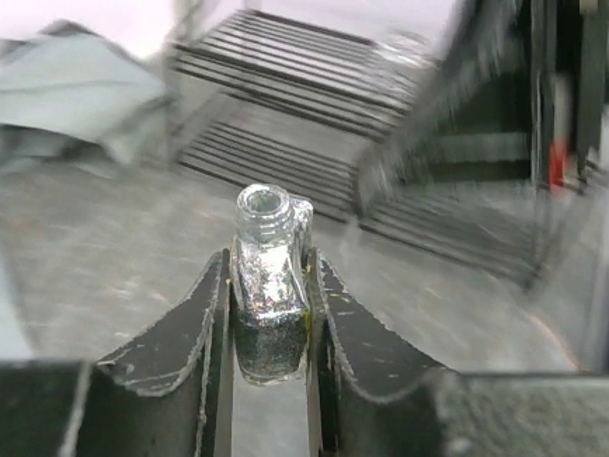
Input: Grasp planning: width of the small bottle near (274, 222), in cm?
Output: around 1.5cm
